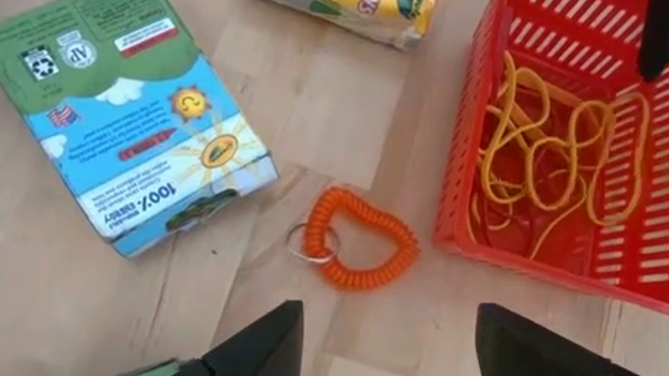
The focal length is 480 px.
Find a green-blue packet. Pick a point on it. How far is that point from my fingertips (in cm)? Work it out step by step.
Where the fingertips would meet: pixel (399, 319), depth ≈ 10.9 cm
Green-blue packet: pixel (123, 111), depth ≈ 18.6 cm
Forward = object depth − fingertip depth = 18.6 − 10.9 = 7.7 cm
Right of the fingertips ≈ -10.0 cm
Down from the fingertips ≈ -6.8 cm
Total distance = √(forward² + right² + down²) = √(7.7² + (-10.0)² + (-6.8)²) = 14.3 cm
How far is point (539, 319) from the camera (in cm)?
24.1
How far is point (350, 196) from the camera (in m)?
0.221
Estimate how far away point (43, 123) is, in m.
0.178
